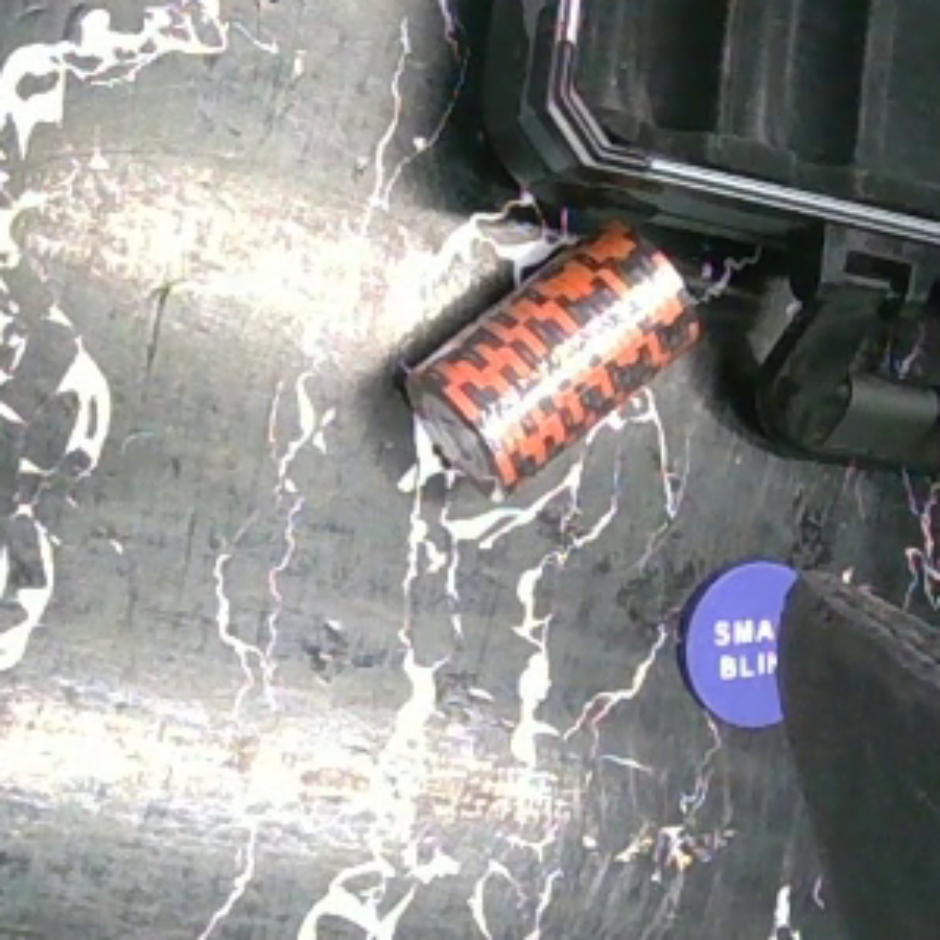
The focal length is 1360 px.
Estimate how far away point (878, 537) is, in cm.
40.5
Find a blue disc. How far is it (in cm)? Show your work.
Location: (734, 612)
Edges: (728, 723), (743, 561)
Apparent size = sqrt((743 - 728)**2 + (723 - 561)**2) = 163 px
True size ~ 4.6 cm
Depth = focal length * true size / apparent size = 1360 * 4.6 / 163 = 38.4 cm
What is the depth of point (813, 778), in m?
0.138
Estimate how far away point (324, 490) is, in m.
0.348
